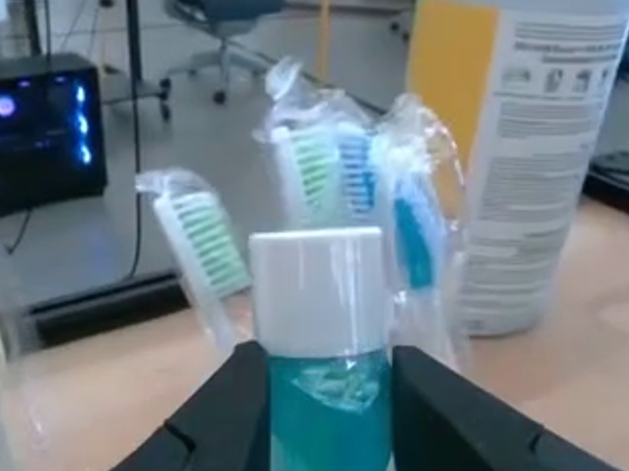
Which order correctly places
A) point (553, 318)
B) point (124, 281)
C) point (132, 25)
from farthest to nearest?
point (132, 25), point (553, 318), point (124, 281)

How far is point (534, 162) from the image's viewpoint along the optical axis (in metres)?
0.34

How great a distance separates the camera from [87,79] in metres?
2.25

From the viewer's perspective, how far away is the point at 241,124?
3174 mm

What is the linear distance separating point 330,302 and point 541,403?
282 mm

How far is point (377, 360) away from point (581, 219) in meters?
0.49

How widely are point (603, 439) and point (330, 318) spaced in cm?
28.0

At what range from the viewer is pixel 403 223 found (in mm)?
144

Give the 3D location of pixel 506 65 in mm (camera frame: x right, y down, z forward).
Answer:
(90, -80, 319)

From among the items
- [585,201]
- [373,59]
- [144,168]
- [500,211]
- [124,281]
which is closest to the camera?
[500,211]

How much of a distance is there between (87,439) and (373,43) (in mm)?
4627

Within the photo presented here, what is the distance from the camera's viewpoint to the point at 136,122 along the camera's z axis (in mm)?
2802

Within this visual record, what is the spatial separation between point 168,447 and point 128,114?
3.29 metres

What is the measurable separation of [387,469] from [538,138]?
0.872 ft

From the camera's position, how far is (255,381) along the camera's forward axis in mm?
89

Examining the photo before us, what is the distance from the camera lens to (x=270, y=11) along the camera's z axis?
3.45m

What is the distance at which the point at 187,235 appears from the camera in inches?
6.08

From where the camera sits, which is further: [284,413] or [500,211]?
[500,211]

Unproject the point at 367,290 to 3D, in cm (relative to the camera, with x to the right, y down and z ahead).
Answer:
(0.8, 0.9, 10.4)

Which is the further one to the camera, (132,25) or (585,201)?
(132,25)

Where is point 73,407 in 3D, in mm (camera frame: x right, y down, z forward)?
(-120, 86, 316)

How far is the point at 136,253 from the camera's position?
1.96 m

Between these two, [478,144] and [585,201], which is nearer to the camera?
[478,144]
